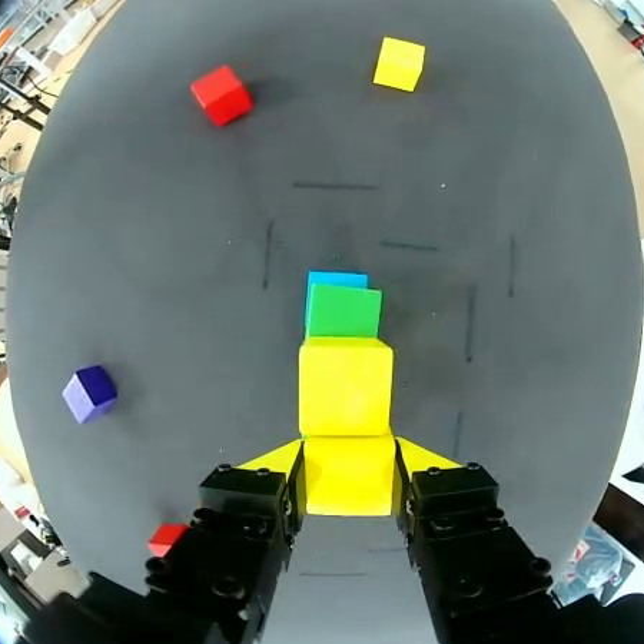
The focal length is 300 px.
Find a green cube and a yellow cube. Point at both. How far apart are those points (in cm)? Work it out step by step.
Green cube: pixel (342, 311), depth ≈ 11.9 cm
Yellow cube: pixel (345, 371), depth ≈ 8.6 cm
Offset in the image plane ≈ 2.0 cm
Depth offset = 11.9 - 8.6 = 3.3 cm
Total distance = sqrt(offset in the image plane^2 + depth offset^2) = sqrt(2.0^2 + 3.3^2) = 3.9 cm
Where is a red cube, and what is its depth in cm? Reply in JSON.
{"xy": [222, 93], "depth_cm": 13.3}
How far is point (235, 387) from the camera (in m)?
0.177
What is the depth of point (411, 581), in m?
0.202
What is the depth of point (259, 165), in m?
0.167
